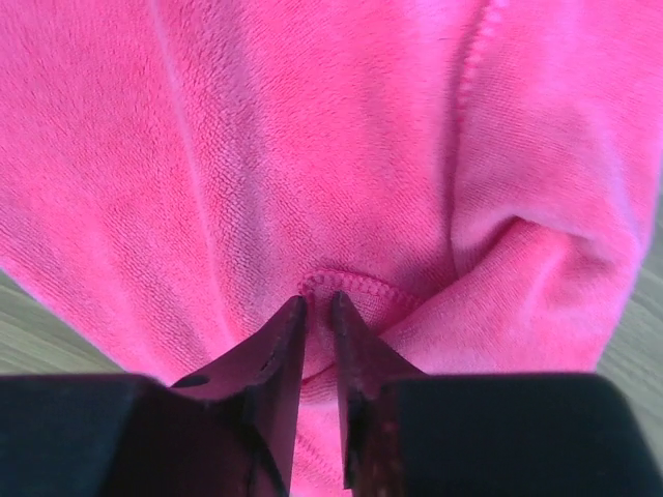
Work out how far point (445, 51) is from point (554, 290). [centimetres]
~8.9 cm.
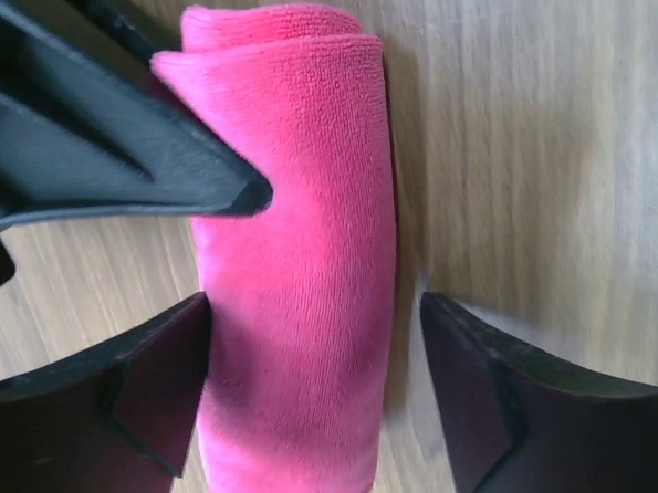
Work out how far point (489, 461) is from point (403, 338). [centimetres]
~8.1 cm.
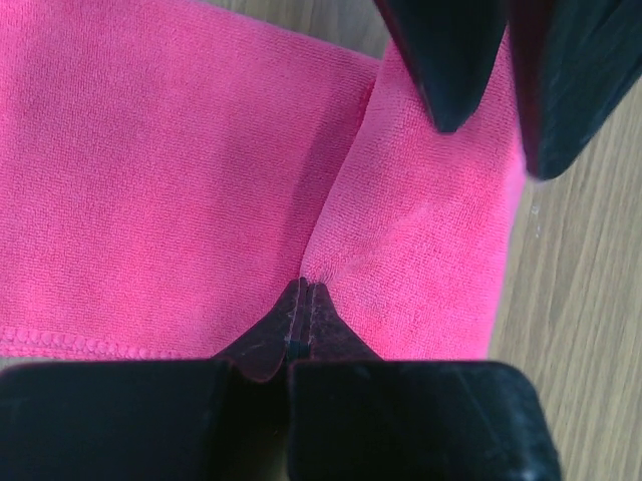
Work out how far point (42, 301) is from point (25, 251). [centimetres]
~2.1 cm.
